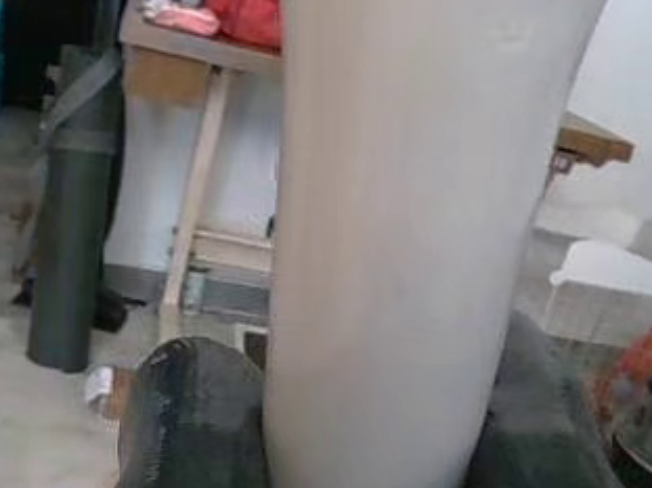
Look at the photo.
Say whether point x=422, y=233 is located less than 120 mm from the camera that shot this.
yes
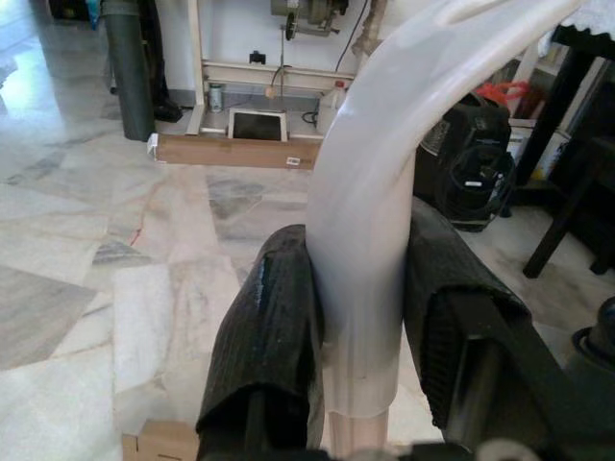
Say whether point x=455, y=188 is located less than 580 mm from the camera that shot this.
no
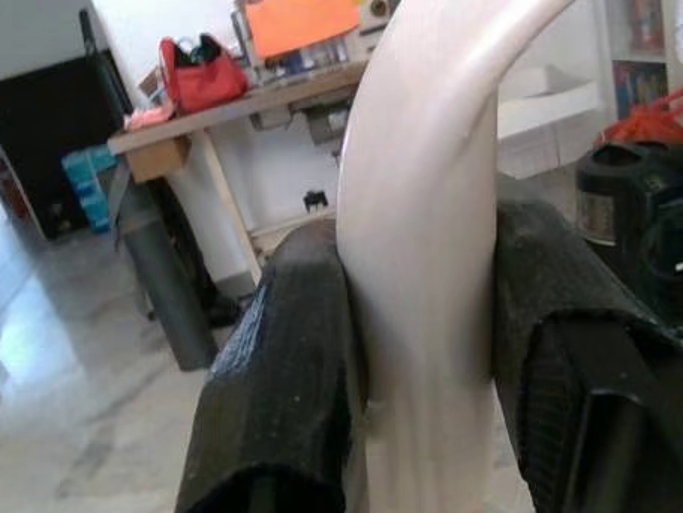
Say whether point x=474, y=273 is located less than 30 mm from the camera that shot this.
no
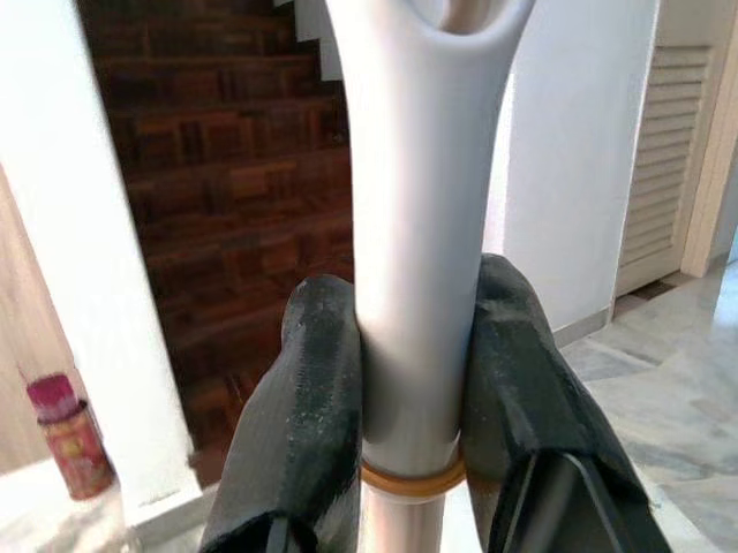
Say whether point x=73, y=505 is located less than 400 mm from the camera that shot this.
no
